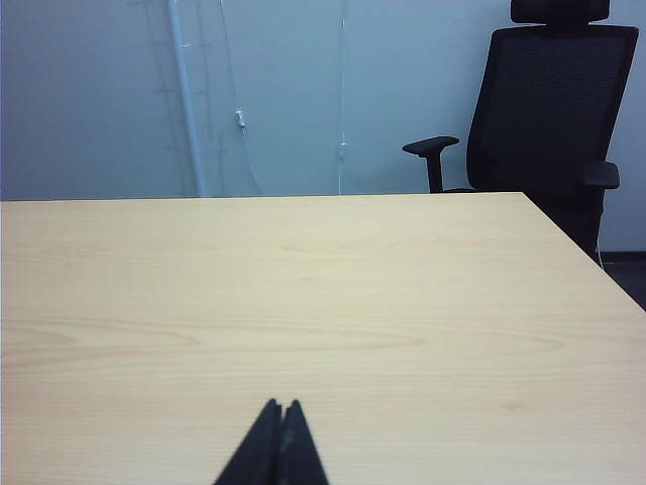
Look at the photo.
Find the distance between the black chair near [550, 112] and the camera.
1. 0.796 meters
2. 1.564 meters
2
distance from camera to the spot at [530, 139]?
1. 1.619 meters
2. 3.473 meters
1
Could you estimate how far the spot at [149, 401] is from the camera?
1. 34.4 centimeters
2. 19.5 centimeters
1
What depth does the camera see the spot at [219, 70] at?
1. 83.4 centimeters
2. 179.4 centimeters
2
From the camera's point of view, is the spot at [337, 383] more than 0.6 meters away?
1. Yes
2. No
2
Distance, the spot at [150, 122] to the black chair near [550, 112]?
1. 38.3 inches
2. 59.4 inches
2
